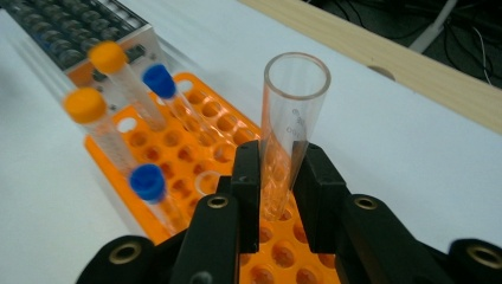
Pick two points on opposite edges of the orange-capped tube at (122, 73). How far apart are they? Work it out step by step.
True span ≈ 8.0 cm
Endpoints: (97, 45), (165, 120)
Span in pixels = √((165 - 97)² + (120 - 45)²) = 101 px
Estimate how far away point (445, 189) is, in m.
0.24
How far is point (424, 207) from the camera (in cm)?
23.4
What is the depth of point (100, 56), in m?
0.17
